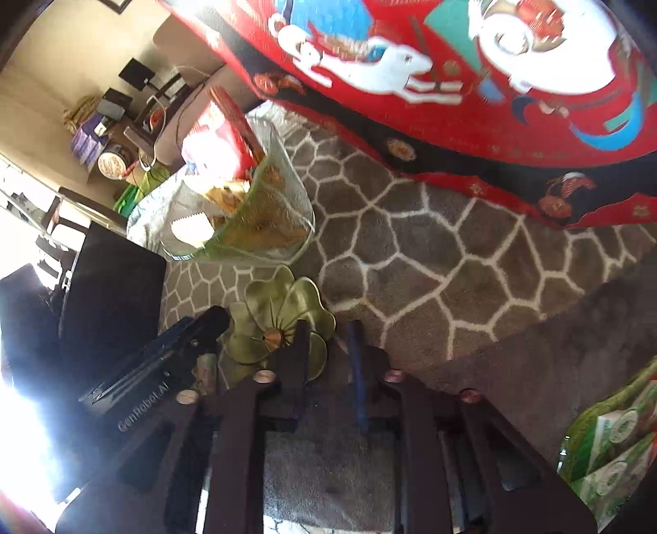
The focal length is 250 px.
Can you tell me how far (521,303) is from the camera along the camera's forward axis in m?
0.094

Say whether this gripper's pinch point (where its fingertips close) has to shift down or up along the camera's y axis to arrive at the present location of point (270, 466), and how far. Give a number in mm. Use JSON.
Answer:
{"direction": "down", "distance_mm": 89}

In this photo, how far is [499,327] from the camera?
0.317 ft

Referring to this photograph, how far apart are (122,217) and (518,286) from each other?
1.538 metres

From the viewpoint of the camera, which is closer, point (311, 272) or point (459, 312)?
point (459, 312)

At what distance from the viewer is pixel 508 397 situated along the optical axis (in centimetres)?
8.3

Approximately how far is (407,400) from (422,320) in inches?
2.28

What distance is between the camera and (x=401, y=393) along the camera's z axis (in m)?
0.069

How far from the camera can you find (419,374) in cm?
10.8

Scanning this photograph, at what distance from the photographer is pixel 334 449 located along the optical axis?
11.3 cm

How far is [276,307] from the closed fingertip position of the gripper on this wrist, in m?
0.043

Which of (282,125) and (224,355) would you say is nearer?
(224,355)

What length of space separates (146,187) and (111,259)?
1141 mm

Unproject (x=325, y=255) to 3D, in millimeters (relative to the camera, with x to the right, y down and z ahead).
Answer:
(0, -9, 160)

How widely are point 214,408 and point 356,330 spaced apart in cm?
7.1

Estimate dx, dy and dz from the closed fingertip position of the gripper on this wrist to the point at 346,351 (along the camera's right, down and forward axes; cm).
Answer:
(1.0, 0.7, 0.2)

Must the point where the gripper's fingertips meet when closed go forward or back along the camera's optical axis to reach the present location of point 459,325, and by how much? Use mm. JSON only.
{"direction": "back", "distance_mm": 22}

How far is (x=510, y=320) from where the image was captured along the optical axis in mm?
95

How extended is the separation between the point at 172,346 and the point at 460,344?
148 millimetres

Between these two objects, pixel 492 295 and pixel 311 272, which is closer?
pixel 492 295

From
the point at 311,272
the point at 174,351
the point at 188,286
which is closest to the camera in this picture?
the point at 174,351

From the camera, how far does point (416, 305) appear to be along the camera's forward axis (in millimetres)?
121

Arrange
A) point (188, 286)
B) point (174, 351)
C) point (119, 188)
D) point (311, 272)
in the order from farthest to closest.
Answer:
point (119, 188) → point (188, 286) → point (311, 272) → point (174, 351)

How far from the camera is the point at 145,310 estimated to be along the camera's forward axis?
22.5 centimetres

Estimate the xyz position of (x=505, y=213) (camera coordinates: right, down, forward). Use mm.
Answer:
(95, -29, 110)

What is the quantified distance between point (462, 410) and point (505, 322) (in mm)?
56

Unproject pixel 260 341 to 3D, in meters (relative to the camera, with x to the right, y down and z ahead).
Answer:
(-0.041, 0.045, 0.152)
